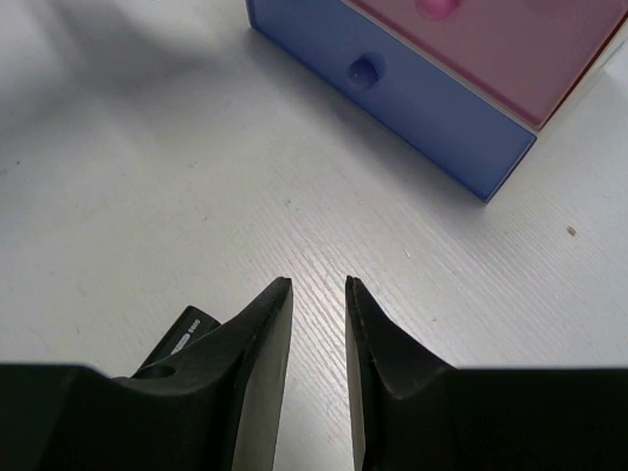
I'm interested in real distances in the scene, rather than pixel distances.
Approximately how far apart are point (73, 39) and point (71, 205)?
14.4 centimetres

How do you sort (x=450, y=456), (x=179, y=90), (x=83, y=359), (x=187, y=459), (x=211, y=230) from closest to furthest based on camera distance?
(x=450, y=456) < (x=187, y=459) < (x=83, y=359) < (x=211, y=230) < (x=179, y=90)

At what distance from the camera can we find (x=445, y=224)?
0.297 metres

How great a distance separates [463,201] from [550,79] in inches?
4.42

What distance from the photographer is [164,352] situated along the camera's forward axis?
0.827 feet

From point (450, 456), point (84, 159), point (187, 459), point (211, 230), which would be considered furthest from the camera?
point (84, 159)

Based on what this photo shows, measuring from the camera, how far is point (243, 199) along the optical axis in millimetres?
303

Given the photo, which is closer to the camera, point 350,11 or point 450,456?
point 450,456

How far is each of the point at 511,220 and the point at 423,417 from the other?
0.283 m

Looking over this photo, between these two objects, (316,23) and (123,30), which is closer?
(316,23)

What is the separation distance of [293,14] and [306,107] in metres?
0.061

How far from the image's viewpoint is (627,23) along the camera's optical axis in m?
0.165

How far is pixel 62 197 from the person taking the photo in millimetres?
303

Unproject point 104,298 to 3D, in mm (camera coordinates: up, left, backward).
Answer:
(-37, 122, -276)

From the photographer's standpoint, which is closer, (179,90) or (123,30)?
(179,90)

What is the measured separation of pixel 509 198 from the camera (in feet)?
1.002

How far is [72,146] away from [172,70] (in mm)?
89

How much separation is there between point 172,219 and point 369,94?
0.506 feet

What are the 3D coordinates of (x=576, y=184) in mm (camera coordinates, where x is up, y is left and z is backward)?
(36, -182, -310)

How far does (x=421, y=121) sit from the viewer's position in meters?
0.292

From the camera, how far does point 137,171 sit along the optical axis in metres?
0.312

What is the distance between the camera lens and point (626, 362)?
0.855 feet

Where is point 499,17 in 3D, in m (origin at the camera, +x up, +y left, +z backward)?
(0.097, -0.082, -0.200)
